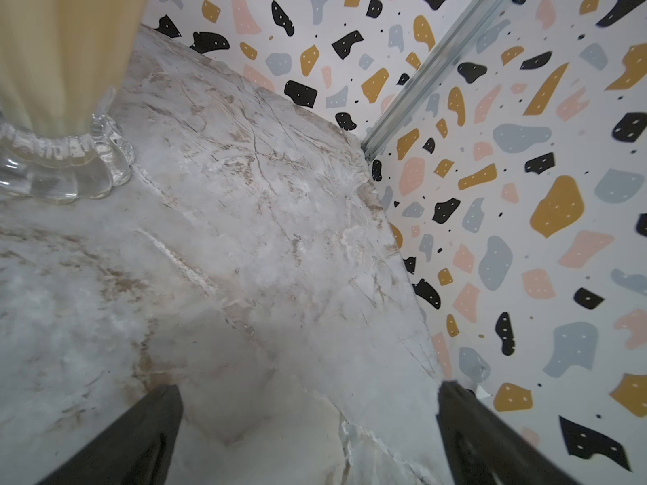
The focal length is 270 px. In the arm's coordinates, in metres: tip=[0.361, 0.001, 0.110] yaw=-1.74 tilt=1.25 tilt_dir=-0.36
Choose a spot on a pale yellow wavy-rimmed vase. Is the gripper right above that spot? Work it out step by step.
Pale yellow wavy-rimmed vase: at (40, 63)
Spot straight below the gripper: (227, 439)
Offset right in the picture ~ -0.135 m
Offset up in the picture ~ 0.105 m
Picture right, in the arm's axes = (cos(yaw), sin(yaw)) = (cos(-1.74), sin(-1.74)) = (-0.168, -0.986)
Picture up, in the arm's axes = (-sin(yaw), cos(yaw)) = (0.986, -0.168)
Move = offset right * picture right + offset up * picture up = -0.135 * (-0.168, -0.986) + 0.105 * (0.986, -0.168) = (0.126, 0.115) m
Target = tip + move = (0.361, 0.001) + (0.126, 0.115) = (0.487, 0.116) m
Length of the move = sqrt(0.126**2 + 0.115**2) = 0.171 m
Lined up (within 0.02 m)? 0.171 >= 0.02, so no
